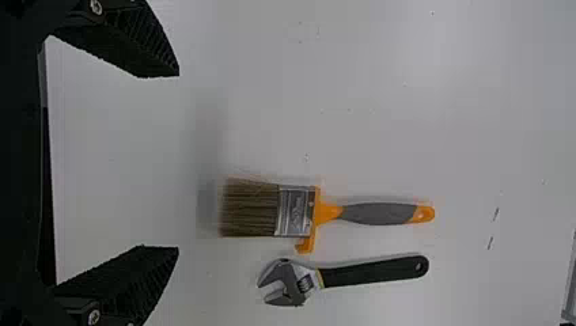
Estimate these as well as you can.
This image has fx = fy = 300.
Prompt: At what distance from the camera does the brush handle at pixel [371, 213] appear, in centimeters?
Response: ~29.5 centimetres

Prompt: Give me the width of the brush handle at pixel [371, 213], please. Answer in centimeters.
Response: ~2.2 centimetres

